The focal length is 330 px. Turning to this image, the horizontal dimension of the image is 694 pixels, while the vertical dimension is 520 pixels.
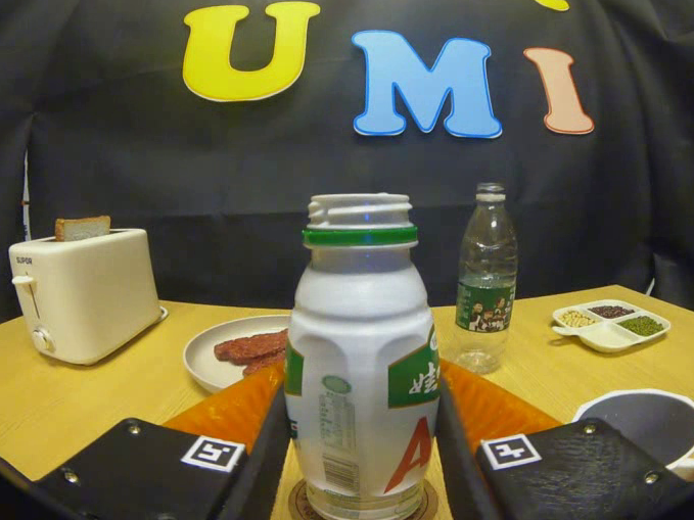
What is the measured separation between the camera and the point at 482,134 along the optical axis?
65.5cm

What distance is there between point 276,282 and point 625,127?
1017 mm

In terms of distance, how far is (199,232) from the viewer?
634 millimetres

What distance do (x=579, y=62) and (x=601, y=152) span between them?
31.8cm

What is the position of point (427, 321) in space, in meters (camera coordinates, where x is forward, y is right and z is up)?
(0.104, 0.025, -0.023)

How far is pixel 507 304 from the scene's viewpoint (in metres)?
0.299

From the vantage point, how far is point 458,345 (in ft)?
1.061

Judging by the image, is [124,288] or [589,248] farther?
[589,248]

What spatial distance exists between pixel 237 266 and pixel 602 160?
3.121ft

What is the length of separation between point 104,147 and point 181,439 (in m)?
0.768

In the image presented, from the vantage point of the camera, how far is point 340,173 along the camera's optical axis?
648 mm

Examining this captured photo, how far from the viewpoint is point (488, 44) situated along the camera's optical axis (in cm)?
60.8

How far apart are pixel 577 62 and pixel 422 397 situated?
41.55 inches

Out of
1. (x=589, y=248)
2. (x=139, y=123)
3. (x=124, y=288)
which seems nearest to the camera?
(x=124, y=288)

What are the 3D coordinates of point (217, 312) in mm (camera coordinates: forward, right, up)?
(528, -217, -103)

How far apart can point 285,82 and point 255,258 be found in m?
0.426

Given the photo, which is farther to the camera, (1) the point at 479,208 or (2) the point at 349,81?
(2) the point at 349,81

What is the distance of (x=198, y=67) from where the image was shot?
56.1 centimetres

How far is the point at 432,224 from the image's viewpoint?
68.2 centimetres

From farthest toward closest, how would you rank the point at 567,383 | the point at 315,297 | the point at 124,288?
the point at 124,288
the point at 567,383
the point at 315,297

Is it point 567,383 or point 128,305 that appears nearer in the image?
point 567,383

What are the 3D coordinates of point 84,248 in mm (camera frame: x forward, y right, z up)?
(276, -281, 5)

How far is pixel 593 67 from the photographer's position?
601 mm
